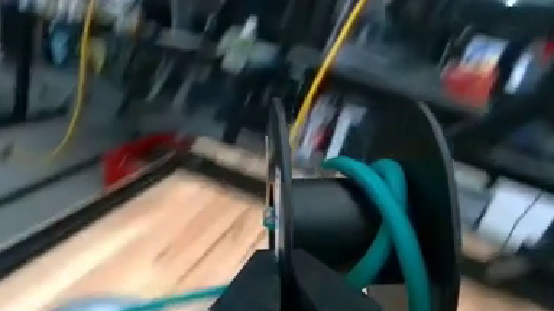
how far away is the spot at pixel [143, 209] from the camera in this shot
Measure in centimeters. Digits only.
65
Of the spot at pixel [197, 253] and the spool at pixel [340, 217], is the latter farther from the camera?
No.
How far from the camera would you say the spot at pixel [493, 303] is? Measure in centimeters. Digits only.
67
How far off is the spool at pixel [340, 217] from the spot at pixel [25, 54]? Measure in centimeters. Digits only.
310
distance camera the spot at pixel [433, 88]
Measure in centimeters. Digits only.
110
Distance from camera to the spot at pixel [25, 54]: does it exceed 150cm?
Yes.
